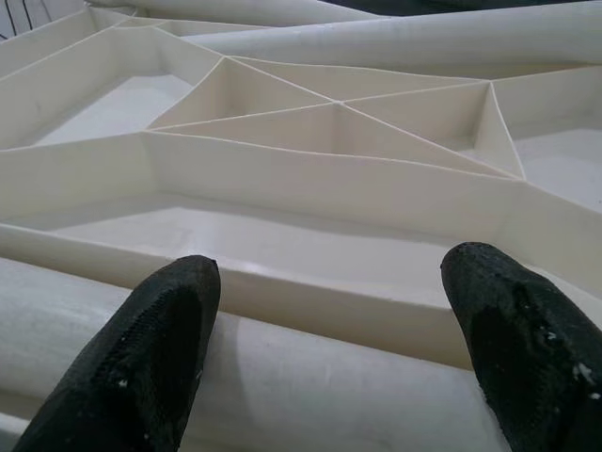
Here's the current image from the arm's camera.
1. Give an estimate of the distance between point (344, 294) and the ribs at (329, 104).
Roughly 0.118 m.
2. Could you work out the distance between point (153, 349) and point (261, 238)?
Roughly 0.096 m.
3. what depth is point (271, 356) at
Roughly 0.094 m.
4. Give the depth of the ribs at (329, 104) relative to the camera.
Roughly 0.197 m.
